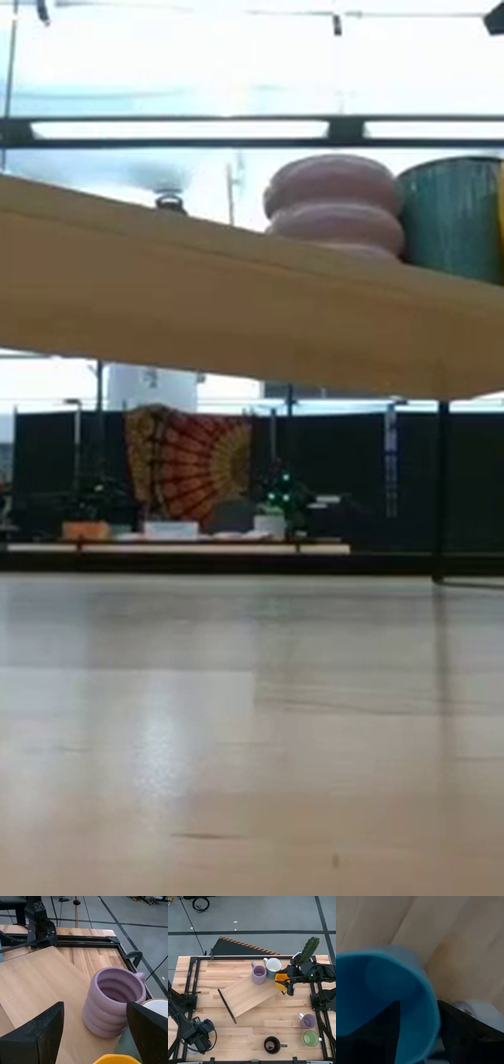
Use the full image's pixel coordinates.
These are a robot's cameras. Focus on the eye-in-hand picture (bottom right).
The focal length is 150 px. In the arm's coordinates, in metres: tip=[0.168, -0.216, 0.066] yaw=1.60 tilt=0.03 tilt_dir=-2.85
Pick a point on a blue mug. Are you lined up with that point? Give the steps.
Blue mug: pixel (370, 1005)
Going straight down, the gripper lands at: (416, 981)
Error right in the image ≈ -0.047 m
Error up in the image ≈ -0.019 m
Image right, in the arm's axes = (cos(yaw), sin(yaw)) = (cos(1.60), sin(1.60)) = (-0.029, 1.000)
Image up, in the arm's axes = (-sin(yaw), cos(yaw)) = (-1.000, -0.029)
Move = error right × image right + error up × image up = -0.047 × (-0.029, 1.000) + (-0.019) × (-1.000, -0.029) = (0.020, -0.046) m
Target = tip + move = (0.168, -0.216) + (0.020, -0.046) = (0.188, -0.262) m
Distance to move = √(0.020² + (-0.046)²) = 0.050 m
Lined up (within 0.02 m)? 0.050 ≥ 0.02, so no
